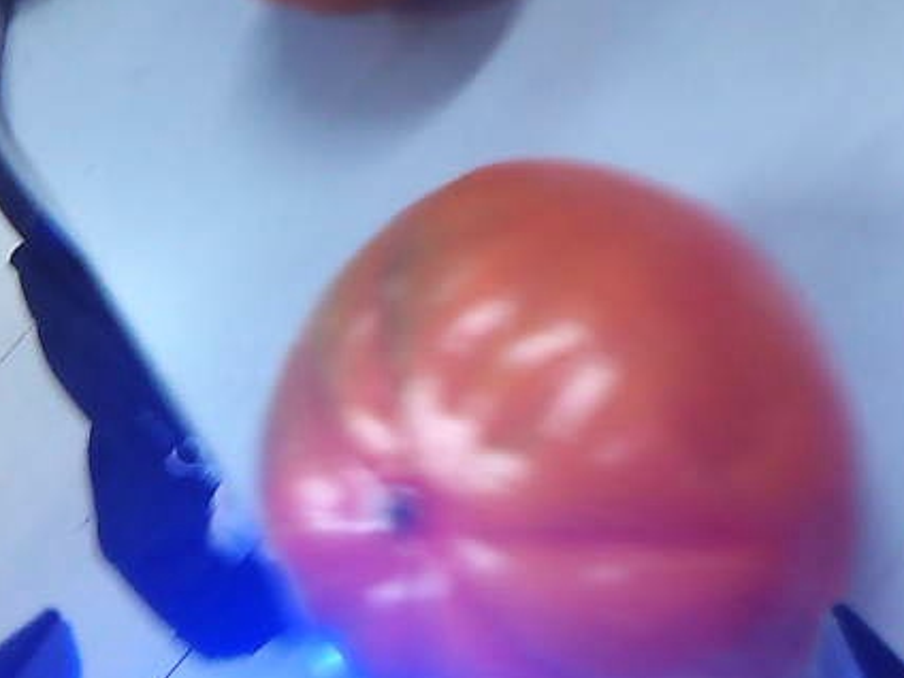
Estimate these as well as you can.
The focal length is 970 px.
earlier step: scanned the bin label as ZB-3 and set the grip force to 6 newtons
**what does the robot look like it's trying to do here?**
pick up a tomato-like object

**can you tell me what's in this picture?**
a shiny, round, reddish-orange thing like a tomato sits on a pale surface between two gripper tips, with part of another reddish thing at the top and blue light near the bottom.

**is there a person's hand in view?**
no, none in view

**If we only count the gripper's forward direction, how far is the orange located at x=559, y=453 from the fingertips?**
Looking down the gripper's axis, the fingertips are behind the orange located at x=559, y=453 by 0.014 metres.

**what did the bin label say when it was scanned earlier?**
the bin label was scanned as ZB-3.

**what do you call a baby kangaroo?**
a joey

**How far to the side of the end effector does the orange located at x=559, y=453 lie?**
To line the gripper up with the orange located at x=559, y=453, it needs to move 0.011 metres to the right.

